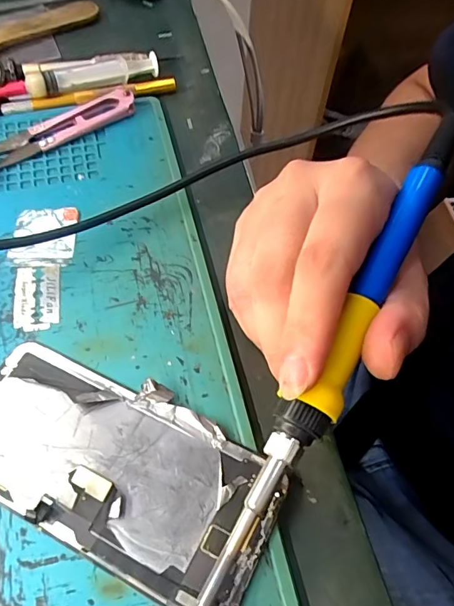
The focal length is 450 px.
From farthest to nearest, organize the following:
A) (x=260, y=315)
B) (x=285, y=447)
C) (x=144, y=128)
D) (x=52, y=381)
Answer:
(x=144, y=128)
(x=52, y=381)
(x=260, y=315)
(x=285, y=447)

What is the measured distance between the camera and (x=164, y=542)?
0.519 feet

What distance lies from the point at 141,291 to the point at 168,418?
0.071 metres

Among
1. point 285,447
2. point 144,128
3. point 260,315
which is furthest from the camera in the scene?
point 144,128

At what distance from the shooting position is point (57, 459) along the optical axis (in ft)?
0.568

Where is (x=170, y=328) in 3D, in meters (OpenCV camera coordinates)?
(-0.028, 0.013, 0.216)

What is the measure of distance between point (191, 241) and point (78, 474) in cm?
13.4

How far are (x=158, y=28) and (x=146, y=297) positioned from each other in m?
0.249

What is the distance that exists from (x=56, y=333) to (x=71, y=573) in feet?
0.349

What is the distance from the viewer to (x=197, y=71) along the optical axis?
1.105 feet

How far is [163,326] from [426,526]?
0.288 m

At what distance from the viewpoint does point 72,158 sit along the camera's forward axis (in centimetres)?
28.1

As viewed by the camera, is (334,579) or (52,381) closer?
(334,579)

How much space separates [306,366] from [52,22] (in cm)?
34.8

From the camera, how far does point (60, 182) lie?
0.881ft

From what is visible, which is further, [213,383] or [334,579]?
[213,383]

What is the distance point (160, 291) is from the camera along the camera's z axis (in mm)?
228

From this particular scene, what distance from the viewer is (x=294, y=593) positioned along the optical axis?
15.2 cm

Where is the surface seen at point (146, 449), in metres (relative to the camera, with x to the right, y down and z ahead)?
(-0.034, 0.061, 0.178)

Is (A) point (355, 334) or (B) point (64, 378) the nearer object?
(A) point (355, 334)

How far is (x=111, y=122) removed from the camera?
0.976 feet

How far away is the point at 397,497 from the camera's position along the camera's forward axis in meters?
0.364

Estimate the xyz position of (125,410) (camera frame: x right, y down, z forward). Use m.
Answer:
(-0.045, 0.047, 0.188)
